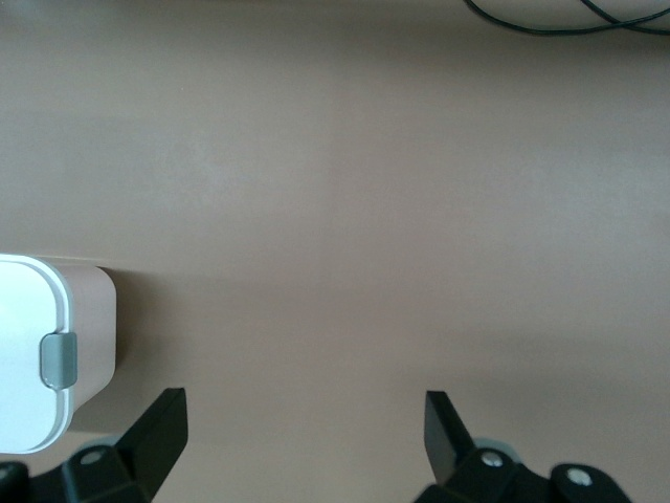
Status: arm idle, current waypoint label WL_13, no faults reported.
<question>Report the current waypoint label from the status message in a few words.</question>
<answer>Waypoint label WL_13</answer>
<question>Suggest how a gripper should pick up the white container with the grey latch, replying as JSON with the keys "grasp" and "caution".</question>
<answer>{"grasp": "close the jaws gently on two opposite side walls", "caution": "avoid pressing or pulling on the latch so the lid stays shut"}</answer>
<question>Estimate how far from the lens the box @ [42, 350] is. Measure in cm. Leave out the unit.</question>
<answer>45.2</answer>
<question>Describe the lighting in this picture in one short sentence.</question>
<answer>The lighting is soft and somewhat dim, with a gentle shadow on the surface at left and a darker area along the top.</answer>
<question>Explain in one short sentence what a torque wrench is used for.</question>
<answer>A torque wrench tightens a bolt or nut to a specific, measured torque.</answer>
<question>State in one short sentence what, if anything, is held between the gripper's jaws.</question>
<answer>The gripper's jaws are open and hold nothing.</answer>
